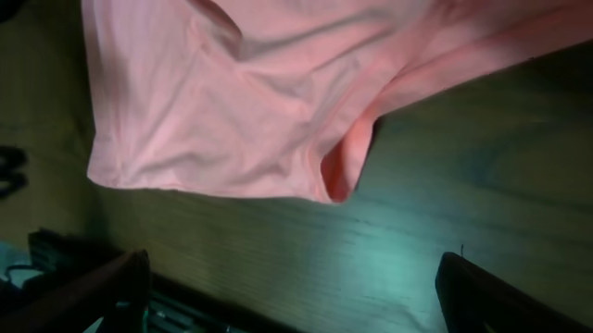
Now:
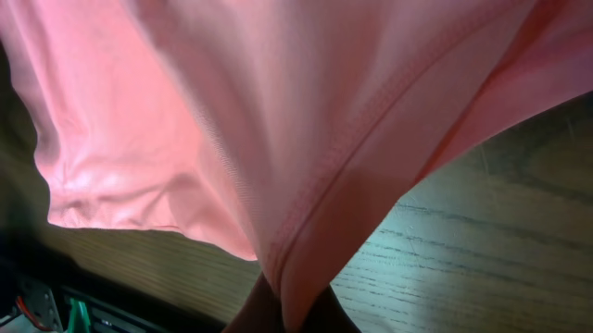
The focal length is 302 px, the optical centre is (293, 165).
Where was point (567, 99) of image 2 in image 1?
[508, 128]
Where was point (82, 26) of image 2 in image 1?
[175, 79]
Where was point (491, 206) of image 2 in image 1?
[466, 205]
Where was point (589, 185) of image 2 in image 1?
[530, 188]
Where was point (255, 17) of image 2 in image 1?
[298, 74]
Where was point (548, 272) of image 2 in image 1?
[511, 256]
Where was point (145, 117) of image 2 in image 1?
[213, 142]
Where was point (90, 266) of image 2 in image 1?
[150, 266]
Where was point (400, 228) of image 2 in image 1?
[401, 224]
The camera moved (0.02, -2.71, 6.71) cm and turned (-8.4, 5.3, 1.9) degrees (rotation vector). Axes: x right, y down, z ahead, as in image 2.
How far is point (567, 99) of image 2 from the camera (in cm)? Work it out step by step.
Match in image 1: (508, 128)
Lens distortion: small
With the camera's turn undone = (508, 128) rotated by (8.4, -5.3, -1.9) degrees = (472, 79)
Disparity in x = 472 - 567 = -95 px
Pixels from centre = 472 - 293 = 179 px
Depth = (focal length · move right - pixels from centre · move ahead) / disparity = (302 · 0.02 - 179 · 6.71) / (-95) = (6.04 - 1201.09) / (-95) = -1195.05 / (-95) = 12.6 cm
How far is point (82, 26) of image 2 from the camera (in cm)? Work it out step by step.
Match in image 1: (175, 79)
Lens distortion: small
With the camera's turn undone = (175, 79) rotated by (8.4, -5.3, -1.9) degrees = (130, 29)
Disparity in x = 130 - 82 = 48 px
Pixels from centre = 130 - 293 = -163 px
Depth = (focal length · move right - pixels from centre · move ahead) / disparity = (302 · 0.02 - (-163) · 6.71) / 48 = (6.04 - (-1093.73)) / 48 = 1099.77 / 48 = 22.9 cm
